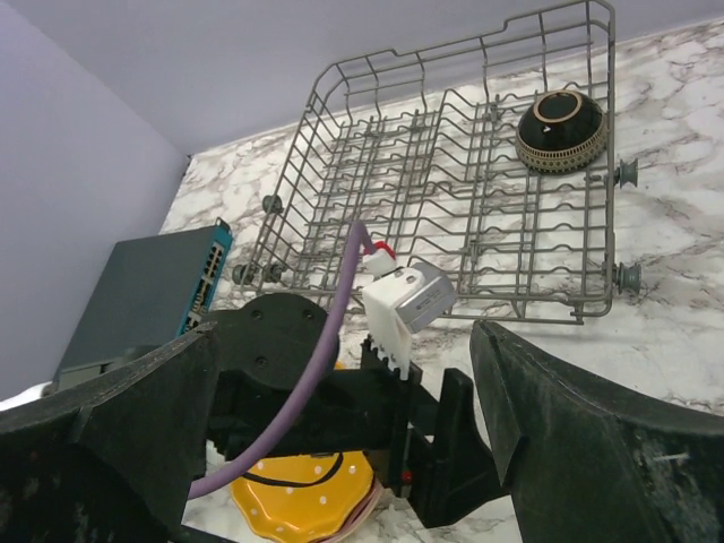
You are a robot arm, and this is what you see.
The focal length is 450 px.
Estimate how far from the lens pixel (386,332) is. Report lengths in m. 0.291
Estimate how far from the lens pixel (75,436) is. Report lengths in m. 0.075
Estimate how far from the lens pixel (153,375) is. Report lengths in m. 0.102
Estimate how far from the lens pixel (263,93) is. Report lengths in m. 0.855
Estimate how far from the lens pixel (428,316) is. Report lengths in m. 0.280
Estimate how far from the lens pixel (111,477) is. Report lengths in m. 0.085
